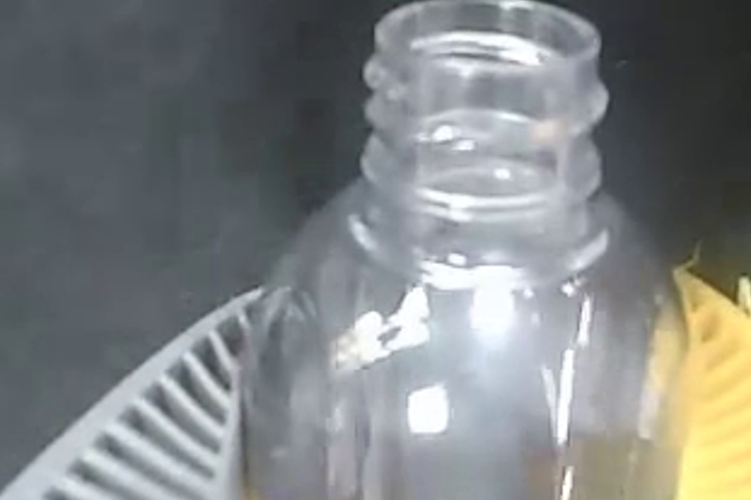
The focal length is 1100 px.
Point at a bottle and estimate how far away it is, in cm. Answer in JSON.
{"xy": [467, 431], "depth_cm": 9.6}
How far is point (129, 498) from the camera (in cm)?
9.4
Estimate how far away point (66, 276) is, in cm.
12.9
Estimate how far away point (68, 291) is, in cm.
13.0
